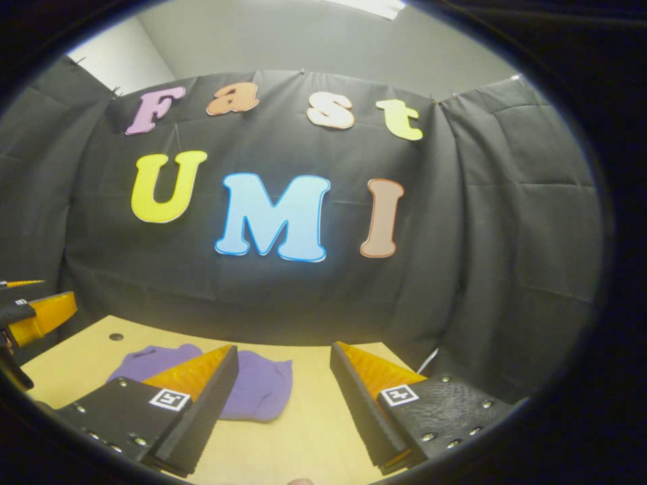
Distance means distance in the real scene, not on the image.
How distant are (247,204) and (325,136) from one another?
39.8 cm

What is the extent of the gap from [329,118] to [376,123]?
0.653 ft

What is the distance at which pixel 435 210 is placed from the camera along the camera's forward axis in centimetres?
76.4

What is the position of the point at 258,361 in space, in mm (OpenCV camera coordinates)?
(-170, 388, 509)

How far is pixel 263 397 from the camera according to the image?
1.168 ft

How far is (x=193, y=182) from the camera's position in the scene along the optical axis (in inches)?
23.57

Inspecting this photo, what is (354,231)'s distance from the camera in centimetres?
69.6

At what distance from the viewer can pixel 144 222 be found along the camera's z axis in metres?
0.549

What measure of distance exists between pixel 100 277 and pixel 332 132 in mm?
1111

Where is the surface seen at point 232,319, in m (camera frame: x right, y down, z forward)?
(-0.289, 0.288, 0.614)

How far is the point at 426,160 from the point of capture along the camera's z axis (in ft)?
2.550

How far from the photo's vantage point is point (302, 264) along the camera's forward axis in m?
0.657

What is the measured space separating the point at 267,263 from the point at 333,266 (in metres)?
0.208

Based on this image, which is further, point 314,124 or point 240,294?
point 314,124

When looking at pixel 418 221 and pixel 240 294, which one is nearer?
pixel 240 294

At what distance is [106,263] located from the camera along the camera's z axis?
49.5 cm

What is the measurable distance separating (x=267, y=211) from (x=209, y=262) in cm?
26.0

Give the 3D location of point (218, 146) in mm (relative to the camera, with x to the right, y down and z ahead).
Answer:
(-350, -392, 623)

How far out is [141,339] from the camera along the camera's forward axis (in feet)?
1.413

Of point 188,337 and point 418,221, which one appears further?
point 418,221

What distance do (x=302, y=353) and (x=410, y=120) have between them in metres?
1.157
